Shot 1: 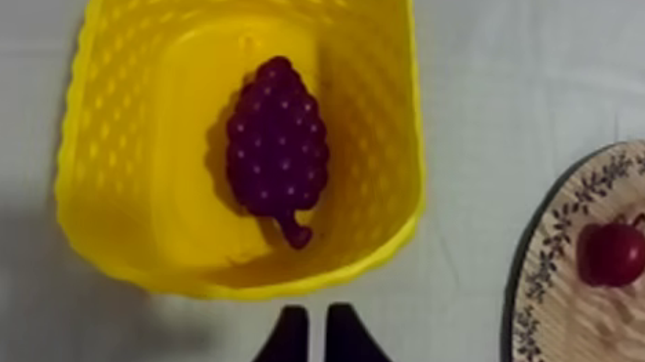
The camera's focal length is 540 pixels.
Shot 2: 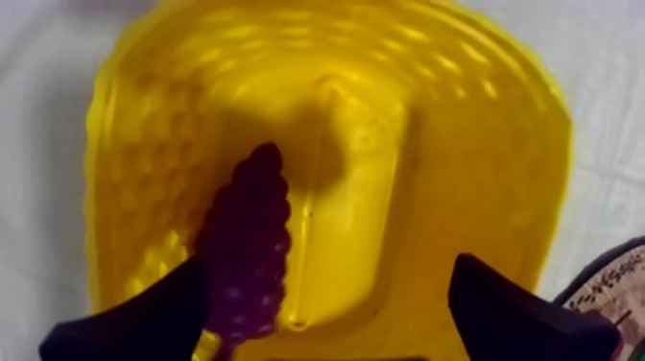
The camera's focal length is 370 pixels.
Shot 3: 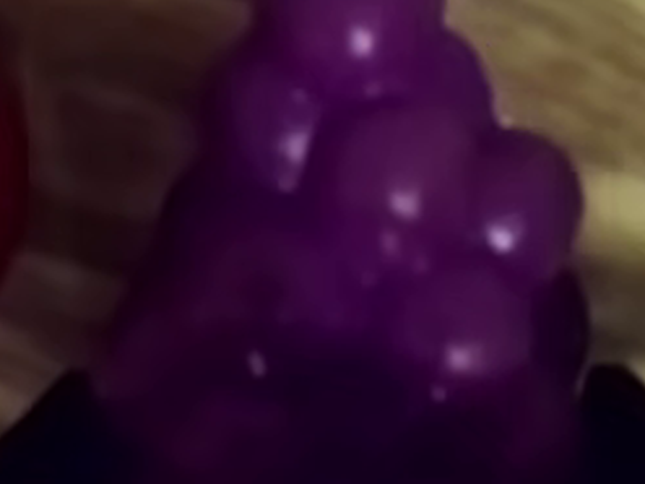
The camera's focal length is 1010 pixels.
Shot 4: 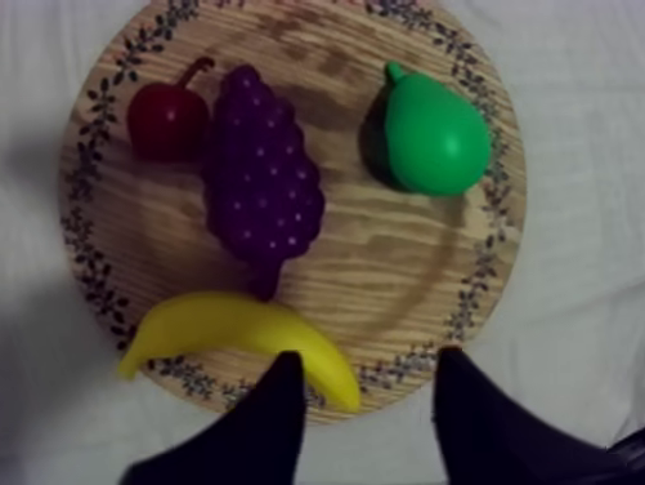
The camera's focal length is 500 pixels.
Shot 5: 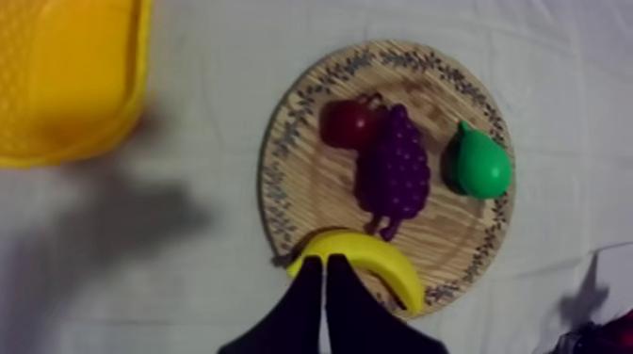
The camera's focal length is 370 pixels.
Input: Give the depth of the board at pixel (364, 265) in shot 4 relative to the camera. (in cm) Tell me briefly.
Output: Depth: 34.1 cm.
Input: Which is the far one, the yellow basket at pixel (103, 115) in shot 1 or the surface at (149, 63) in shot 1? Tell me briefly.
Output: The surface at (149, 63) in shot 1.
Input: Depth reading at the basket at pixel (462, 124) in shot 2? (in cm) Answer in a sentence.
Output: Its depth is about 19.7 cm.
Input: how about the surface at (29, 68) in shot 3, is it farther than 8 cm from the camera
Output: yes
